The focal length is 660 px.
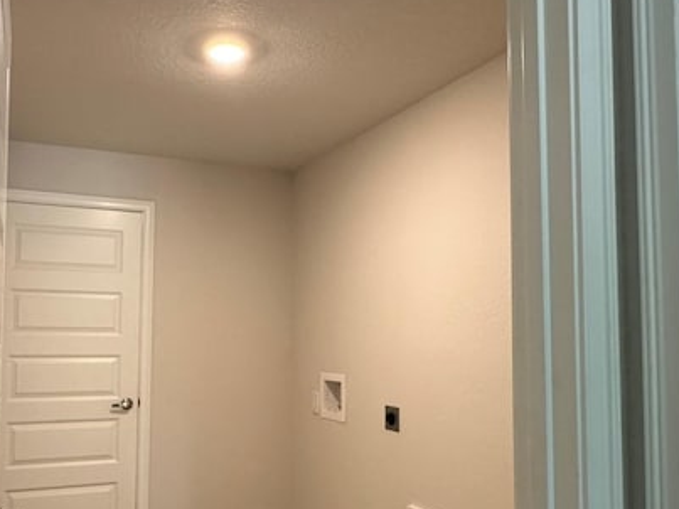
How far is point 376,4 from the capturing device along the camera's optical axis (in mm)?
2199

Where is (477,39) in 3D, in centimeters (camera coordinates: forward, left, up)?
(248, -48, 76)

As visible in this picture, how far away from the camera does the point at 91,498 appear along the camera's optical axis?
3.55 meters

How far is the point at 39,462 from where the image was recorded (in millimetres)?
3444

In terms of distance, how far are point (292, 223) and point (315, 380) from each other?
3.40ft

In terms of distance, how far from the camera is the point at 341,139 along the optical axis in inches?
144

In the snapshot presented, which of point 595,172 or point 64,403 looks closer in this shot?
point 595,172

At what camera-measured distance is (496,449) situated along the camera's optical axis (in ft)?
8.22

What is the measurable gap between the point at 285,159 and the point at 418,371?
5.49ft

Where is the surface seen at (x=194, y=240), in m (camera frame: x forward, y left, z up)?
(3.98, 0.88, 0.09)

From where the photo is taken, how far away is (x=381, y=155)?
3.38 metres

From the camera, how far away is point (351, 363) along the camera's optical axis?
11.6 ft

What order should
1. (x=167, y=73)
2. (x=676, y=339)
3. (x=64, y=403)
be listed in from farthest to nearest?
(x=64, y=403) > (x=167, y=73) > (x=676, y=339)

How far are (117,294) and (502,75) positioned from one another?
7.81 ft

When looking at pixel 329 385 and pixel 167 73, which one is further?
pixel 329 385

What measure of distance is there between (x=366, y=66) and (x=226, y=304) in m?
1.88

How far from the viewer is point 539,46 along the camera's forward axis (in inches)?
41.1

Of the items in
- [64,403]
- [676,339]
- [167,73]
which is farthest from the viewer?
[64,403]

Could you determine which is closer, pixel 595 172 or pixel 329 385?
pixel 595 172

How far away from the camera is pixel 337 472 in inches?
142

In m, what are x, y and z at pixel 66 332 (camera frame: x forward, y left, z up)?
(3.57, 1.53, -0.44)

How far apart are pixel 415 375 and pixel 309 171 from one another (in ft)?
5.35

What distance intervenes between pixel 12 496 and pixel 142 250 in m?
1.53
